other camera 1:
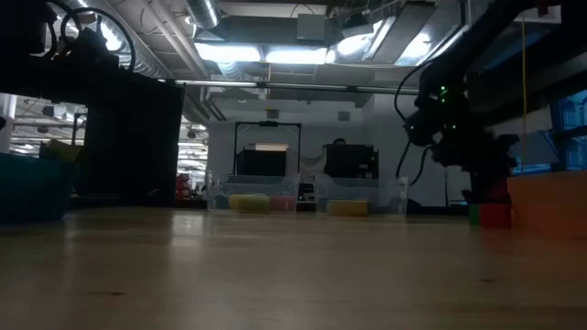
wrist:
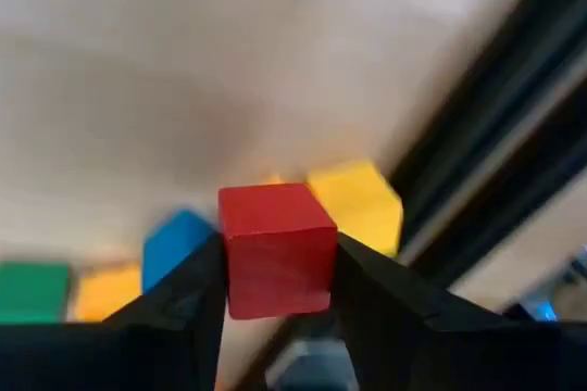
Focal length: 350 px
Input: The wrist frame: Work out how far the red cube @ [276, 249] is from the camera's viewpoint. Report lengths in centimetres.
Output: 9.3
